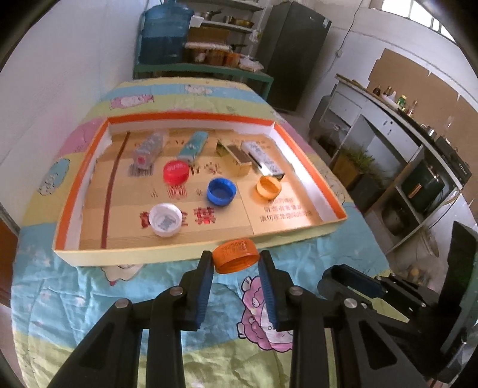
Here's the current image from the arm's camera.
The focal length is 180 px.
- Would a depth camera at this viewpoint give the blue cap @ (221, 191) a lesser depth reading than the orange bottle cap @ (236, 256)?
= no
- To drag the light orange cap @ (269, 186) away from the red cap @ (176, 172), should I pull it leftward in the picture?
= no
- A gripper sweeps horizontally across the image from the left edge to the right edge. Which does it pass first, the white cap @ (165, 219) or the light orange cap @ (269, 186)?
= the white cap
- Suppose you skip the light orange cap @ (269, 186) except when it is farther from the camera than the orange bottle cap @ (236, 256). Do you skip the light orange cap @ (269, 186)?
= no
